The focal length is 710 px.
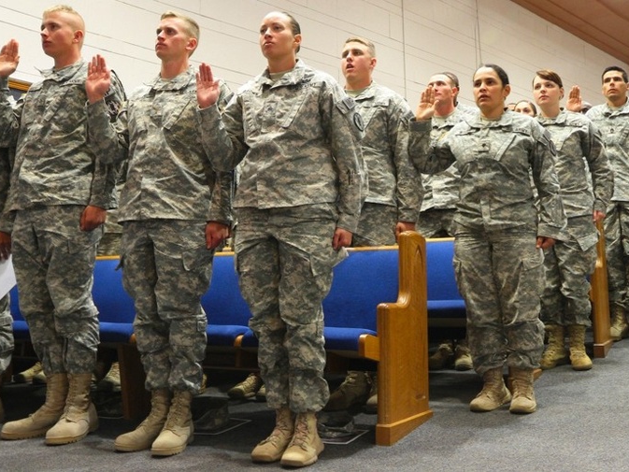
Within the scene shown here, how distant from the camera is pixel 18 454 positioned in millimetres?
2460

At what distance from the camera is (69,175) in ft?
8.69

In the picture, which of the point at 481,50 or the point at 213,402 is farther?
the point at 481,50

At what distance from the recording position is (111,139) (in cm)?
259

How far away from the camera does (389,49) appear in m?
7.36

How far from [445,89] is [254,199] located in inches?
57.4

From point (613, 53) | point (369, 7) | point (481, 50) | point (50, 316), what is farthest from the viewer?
point (613, 53)

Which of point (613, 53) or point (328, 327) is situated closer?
point (328, 327)

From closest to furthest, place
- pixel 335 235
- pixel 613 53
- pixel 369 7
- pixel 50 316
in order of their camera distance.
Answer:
pixel 335 235 < pixel 50 316 < pixel 369 7 < pixel 613 53

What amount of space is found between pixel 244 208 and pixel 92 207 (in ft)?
2.10

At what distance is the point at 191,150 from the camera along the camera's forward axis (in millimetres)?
2502

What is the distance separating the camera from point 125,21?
5282mm

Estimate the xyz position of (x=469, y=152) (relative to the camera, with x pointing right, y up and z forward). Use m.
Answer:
(0.64, 0.34, 2.89)

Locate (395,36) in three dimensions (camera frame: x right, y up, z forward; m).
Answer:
(0.85, 2.09, 7.45)

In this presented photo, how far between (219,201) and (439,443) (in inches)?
43.4

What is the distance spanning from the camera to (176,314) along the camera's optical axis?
2.43 meters

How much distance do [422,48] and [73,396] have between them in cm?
617

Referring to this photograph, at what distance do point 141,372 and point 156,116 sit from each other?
112 centimetres

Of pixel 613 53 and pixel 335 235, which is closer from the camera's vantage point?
pixel 335 235

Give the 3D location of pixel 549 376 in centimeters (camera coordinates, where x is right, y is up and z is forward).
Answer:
(111, -66, 333)

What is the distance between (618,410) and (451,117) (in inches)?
76.5

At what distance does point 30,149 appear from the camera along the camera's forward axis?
2.68 meters

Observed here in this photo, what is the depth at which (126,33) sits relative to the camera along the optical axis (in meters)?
5.29
